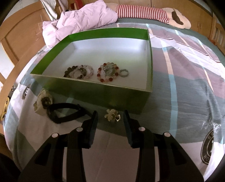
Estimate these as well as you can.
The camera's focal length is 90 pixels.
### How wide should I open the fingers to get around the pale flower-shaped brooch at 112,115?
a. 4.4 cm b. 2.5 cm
b

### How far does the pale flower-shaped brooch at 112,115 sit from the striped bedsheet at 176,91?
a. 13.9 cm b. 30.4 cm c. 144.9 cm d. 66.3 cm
a

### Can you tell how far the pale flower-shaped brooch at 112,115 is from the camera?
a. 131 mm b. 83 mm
a

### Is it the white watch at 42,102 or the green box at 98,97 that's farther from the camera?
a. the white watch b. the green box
a

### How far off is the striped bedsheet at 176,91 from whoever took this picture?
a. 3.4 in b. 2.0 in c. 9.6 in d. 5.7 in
d

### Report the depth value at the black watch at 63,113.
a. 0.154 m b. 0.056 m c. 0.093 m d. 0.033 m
a

